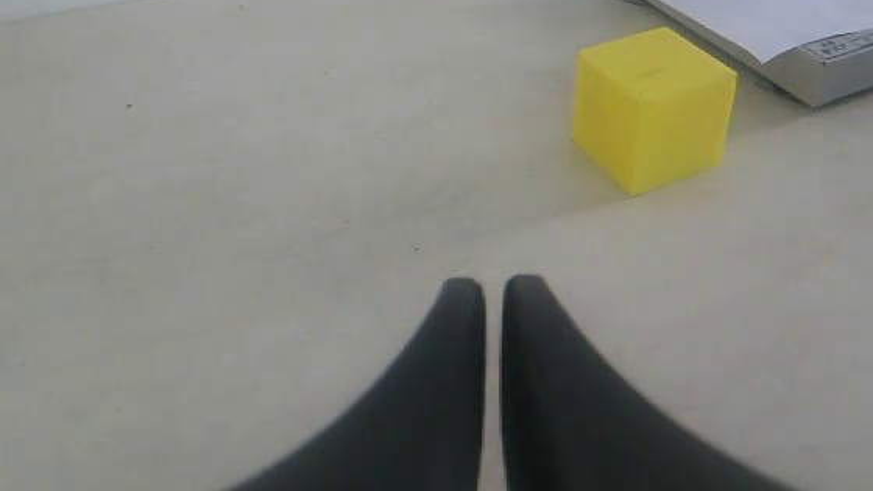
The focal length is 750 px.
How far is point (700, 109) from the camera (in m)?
0.39
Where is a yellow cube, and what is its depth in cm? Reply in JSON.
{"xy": [652, 97], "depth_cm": 36.9}
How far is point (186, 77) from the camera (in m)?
0.50
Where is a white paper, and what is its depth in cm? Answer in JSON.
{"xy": [777, 3], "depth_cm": 49.8}
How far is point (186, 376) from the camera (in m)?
0.31
